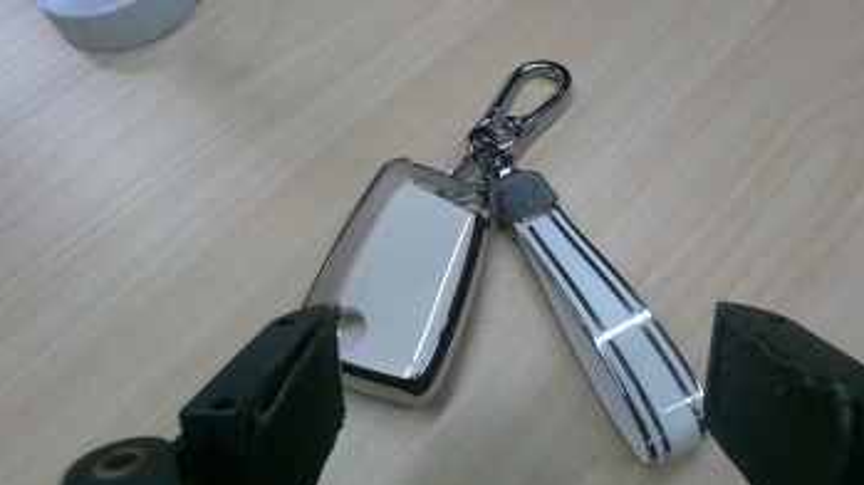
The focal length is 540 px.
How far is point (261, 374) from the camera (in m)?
0.072
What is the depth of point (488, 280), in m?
0.158
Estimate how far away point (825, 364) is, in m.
0.070
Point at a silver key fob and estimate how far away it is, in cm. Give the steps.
Location: (399, 268)
Edges: (356, 388), (437, 172)
Size in pixels = √((437 - 356)² + (388 - 172)²) = 231 px
True size ≈ 6.8 cm
Depth = focal length × true size / size in pixels = 540 × 6.8 / 231 = 15.9 cm
